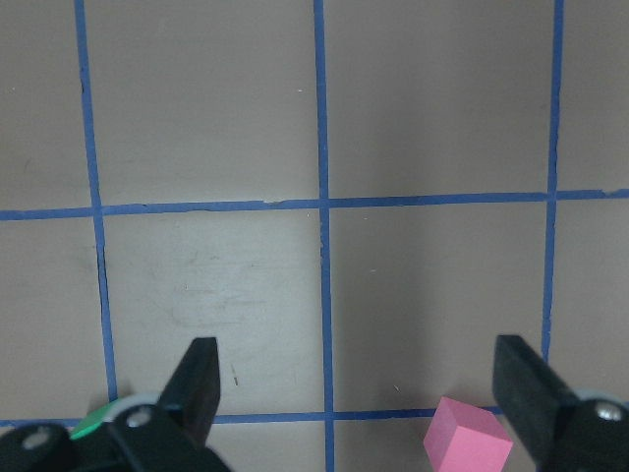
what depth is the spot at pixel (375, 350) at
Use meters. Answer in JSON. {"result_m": 0.503}
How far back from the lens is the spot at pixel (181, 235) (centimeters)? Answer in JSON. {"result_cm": 48.5}
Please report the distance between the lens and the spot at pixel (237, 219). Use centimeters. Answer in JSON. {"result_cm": 48.4}
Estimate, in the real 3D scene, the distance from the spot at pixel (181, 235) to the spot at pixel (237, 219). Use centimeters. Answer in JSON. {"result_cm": 6.2}
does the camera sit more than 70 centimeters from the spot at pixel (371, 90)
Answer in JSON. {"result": false}
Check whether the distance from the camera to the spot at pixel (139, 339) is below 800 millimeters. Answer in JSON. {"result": true}
